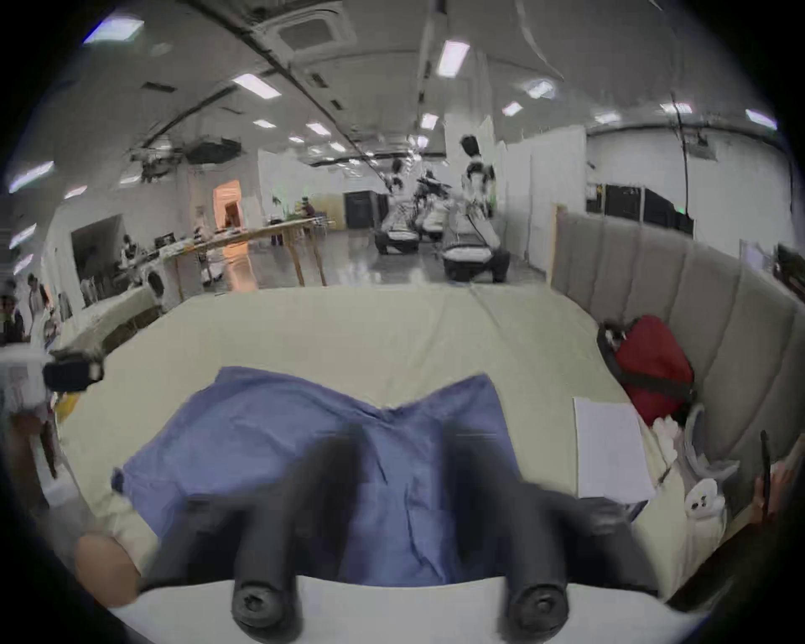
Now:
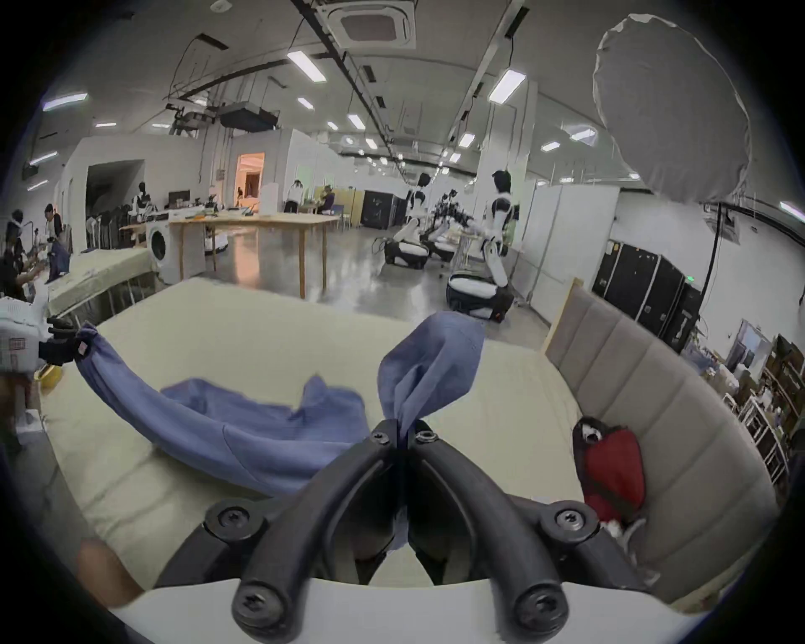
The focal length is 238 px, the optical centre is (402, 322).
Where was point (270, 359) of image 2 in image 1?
[281, 336]
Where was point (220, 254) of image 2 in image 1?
[218, 283]
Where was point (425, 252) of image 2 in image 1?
[415, 236]
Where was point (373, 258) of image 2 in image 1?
[366, 253]
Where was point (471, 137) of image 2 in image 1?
[432, 118]
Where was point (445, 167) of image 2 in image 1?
[416, 154]
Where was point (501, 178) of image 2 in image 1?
[469, 144]
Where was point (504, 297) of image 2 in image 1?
[500, 258]
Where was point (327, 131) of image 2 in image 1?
[292, 145]
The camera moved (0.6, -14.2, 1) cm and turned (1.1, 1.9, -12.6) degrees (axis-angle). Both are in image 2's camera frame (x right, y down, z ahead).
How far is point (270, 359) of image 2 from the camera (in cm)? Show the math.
In image 1: (281, 336)
Lens distortion: too large to triangulate
Estimated depth ≈ 64.3 cm
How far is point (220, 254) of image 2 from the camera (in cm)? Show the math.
In image 1: (218, 283)
Lens distortion: too large to triangulate
Estimated depth ≈ 315.7 cm
